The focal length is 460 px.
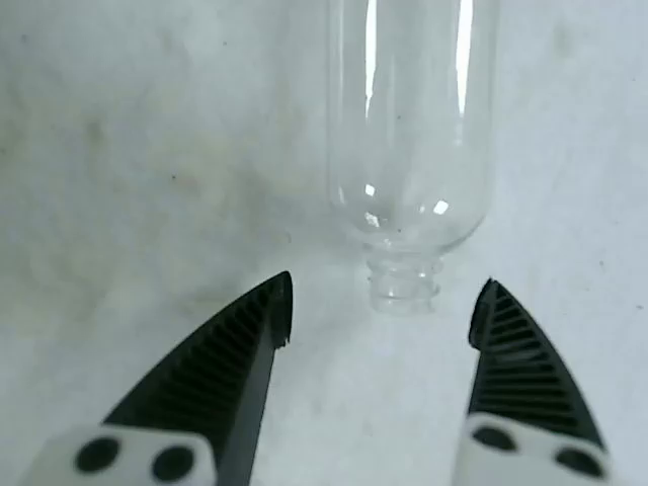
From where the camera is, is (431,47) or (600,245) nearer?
(431,47)

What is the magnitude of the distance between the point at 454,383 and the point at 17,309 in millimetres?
133

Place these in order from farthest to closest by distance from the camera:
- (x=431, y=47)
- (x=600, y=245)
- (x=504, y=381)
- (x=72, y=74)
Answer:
(x=600, y=245), (x=431, y=47), (x=72, y=74), (x=504, y=381)

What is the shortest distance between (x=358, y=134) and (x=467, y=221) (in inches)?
1.85

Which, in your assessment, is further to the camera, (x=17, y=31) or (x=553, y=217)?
(x=553, y=217)

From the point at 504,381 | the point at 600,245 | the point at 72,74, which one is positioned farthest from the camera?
the point at 600,245

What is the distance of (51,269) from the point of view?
11.7 cm

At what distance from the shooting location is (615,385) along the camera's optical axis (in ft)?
0.600

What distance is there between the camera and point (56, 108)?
113mm

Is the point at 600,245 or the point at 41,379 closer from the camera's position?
the point at 41,379

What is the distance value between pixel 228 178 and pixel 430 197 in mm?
63

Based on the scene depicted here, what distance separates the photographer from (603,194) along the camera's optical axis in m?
0.169

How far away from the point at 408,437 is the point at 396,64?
12.2 centimetres

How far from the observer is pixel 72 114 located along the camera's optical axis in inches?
4.49

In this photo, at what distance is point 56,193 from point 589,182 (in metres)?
0.170

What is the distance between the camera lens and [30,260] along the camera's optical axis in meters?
0.115

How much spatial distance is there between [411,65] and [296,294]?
0.078 metres

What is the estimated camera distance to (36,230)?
115mm

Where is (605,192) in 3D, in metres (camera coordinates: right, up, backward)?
(0.100, 0.019, -0.169)

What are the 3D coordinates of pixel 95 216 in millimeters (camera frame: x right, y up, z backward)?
(-62, 7, -119)

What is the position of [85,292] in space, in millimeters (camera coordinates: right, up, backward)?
(-65, -13, -120)

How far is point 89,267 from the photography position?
4.72 inches

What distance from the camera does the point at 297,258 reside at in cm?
13.6
